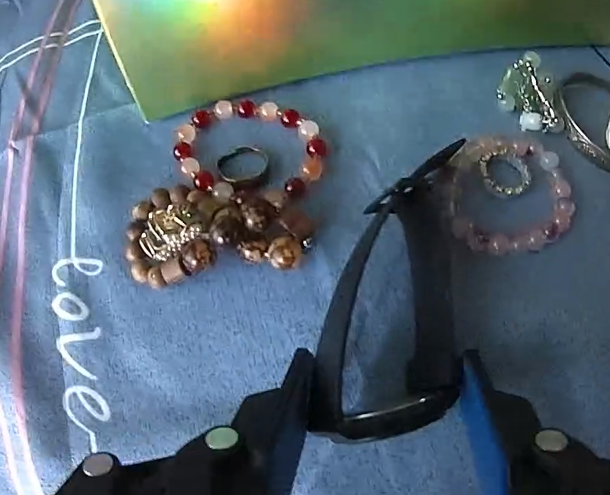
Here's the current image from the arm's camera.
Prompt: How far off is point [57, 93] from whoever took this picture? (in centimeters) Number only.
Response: 19.7

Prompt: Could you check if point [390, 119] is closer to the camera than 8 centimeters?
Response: Nope

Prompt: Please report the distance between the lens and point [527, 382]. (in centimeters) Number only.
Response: 11.9

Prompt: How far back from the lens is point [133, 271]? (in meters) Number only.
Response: 0.143

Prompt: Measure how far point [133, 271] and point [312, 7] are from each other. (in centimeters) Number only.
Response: 11.6

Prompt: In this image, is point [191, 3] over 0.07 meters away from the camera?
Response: Yep

